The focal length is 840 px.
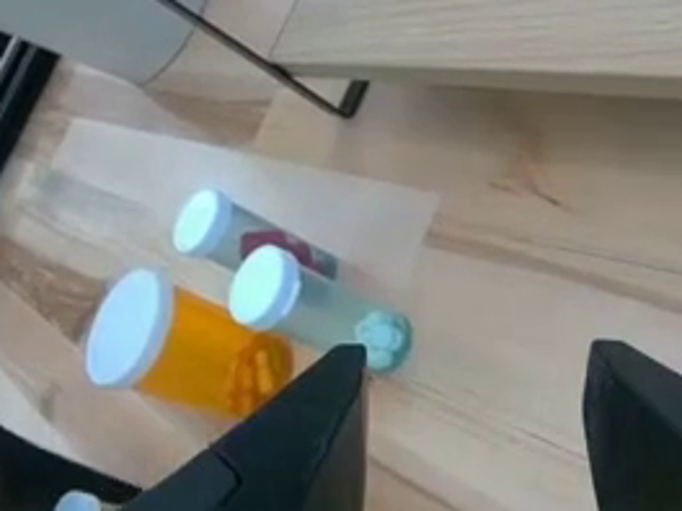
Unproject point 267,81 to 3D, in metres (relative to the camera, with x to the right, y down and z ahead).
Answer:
(-0.038, -0.092, 0.442)

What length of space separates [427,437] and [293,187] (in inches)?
6.04

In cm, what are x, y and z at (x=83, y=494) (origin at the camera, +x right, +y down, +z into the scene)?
(-8.9, 8.4, 30.2)

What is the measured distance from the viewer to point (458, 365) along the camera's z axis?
10.64 inches

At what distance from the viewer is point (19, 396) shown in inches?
19.97

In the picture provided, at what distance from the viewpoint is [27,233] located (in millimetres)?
607

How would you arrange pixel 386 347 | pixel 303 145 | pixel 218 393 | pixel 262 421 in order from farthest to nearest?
1. pixel 303 145
2. pixel 218 393
3. pixel 386 347
4. pixel 262 421

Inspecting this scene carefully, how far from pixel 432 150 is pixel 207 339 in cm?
11.0

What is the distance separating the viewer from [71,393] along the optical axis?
463 mm

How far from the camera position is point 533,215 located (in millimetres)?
272

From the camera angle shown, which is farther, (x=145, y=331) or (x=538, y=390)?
(x=145, y=331)

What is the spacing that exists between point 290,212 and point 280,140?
0.048m

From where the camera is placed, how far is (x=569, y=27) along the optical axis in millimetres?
227

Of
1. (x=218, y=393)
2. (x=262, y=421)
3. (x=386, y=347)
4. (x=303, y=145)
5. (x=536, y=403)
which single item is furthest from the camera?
(x=303, y=145)

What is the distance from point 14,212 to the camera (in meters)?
0.645

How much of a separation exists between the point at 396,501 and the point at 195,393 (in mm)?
92

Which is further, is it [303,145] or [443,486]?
[303,145]

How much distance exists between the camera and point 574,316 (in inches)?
9.63

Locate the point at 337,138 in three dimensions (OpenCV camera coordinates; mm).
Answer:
(-1, -52, 372)

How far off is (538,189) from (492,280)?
0.111 ft

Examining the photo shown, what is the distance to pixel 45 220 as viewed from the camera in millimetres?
592

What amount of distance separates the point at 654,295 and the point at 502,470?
0.067 m

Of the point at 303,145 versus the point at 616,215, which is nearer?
the point at 616,215
